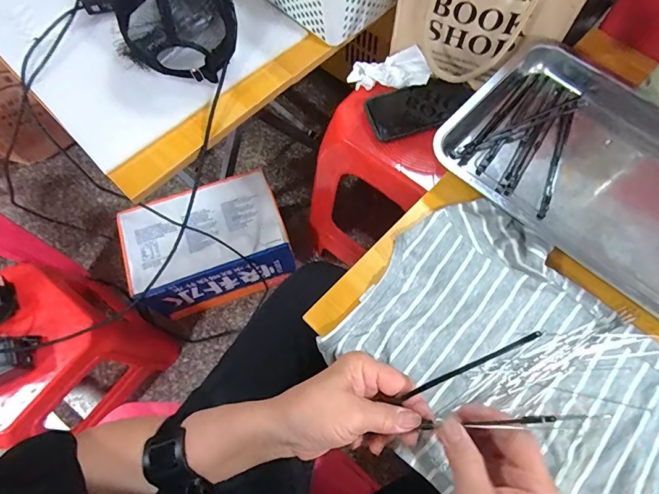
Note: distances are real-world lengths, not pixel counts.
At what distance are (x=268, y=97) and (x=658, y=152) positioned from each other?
0.529 meters

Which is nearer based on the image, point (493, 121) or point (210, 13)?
point (493, 121)

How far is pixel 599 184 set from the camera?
1.558ft

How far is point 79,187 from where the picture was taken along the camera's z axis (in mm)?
1102

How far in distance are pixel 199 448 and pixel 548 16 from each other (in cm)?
62.0

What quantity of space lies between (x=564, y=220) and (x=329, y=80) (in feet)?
2.986

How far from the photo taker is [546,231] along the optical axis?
44.6 centimetres

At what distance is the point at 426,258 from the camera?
444 mm

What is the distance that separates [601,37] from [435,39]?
22.6 cm

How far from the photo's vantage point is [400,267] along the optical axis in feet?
1.443

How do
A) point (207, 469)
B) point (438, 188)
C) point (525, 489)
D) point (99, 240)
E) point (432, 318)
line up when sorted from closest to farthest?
point (525, 489) < point (207, 469) < point (432, 318) < point (438, 188) < point (99, 240)

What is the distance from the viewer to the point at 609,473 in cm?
36.1

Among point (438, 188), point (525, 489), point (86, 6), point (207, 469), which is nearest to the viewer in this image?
point (525, 489)

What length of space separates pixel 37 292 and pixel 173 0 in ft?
1.871

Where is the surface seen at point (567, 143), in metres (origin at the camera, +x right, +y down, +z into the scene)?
(0.298, -0.129, 0.501)

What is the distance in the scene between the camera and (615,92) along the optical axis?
0.532 meters

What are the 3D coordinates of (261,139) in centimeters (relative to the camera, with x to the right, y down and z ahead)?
(-19.9, -31.4, 117.2)

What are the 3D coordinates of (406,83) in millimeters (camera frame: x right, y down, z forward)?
(123, -261, 639)

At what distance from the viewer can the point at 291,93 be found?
1.191 metres

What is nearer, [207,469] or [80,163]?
[207,469]

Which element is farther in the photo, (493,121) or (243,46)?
(243,46)

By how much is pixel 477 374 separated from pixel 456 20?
1.524 ft

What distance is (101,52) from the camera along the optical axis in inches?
24.26
